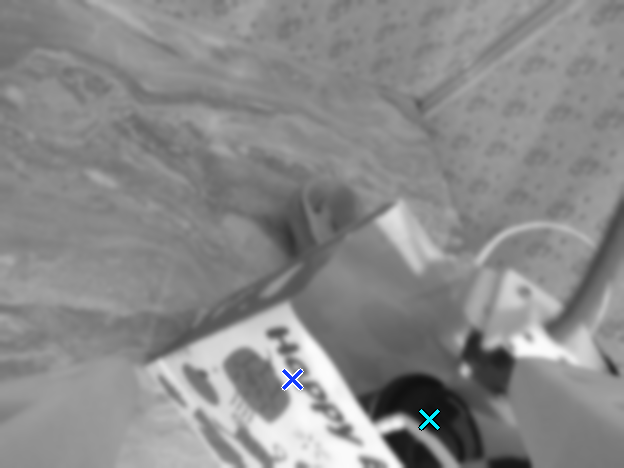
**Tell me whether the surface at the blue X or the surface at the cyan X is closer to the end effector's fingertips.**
Go with the surface at the blue X.

